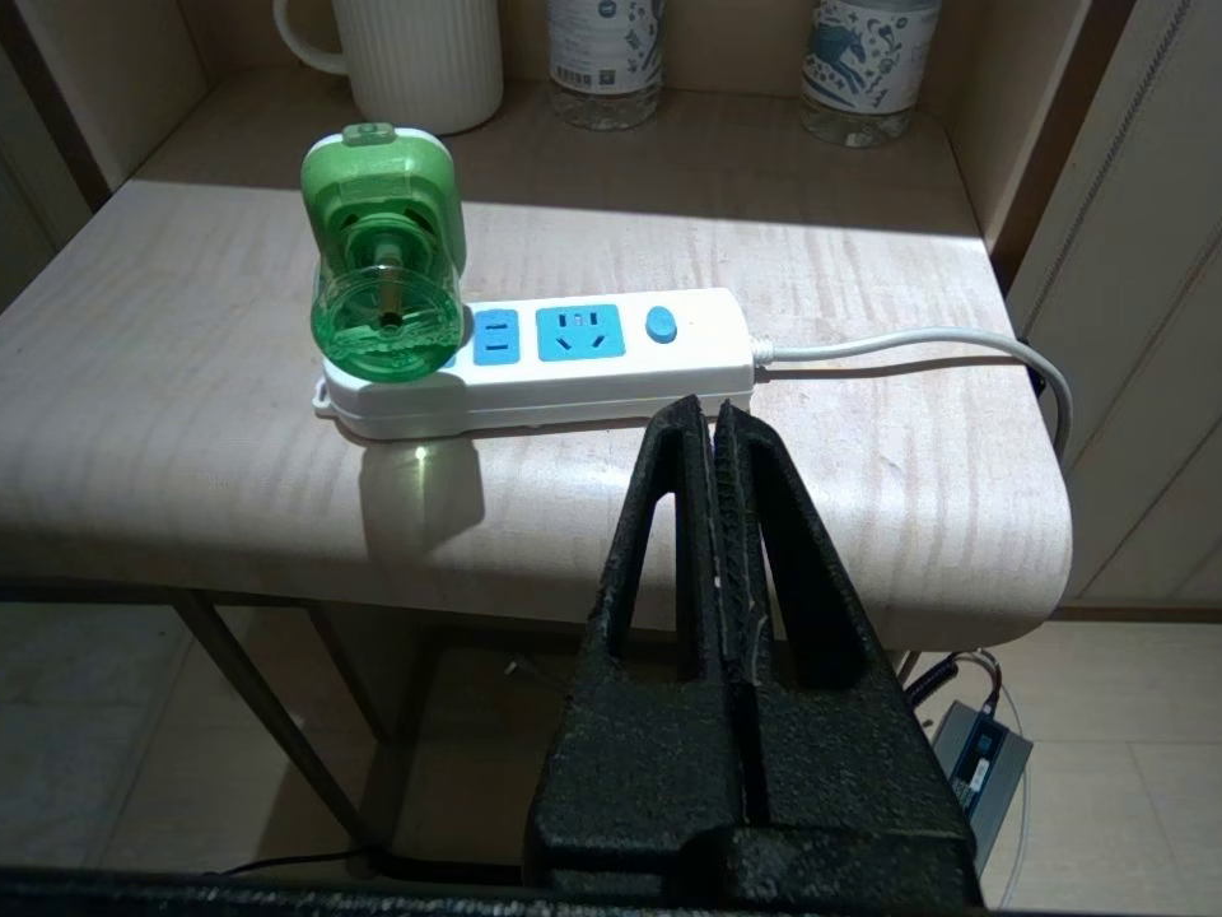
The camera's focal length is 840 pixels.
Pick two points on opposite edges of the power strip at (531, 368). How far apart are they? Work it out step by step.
True span ≈ 5.1 cm
Edge pixels: (526, 301), (537, 426)
Span in pixels = √((537 − 526)² + (426 − 301)²) = 125 px
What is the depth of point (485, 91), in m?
0.496
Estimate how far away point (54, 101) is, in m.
0.425
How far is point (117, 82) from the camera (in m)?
0.465
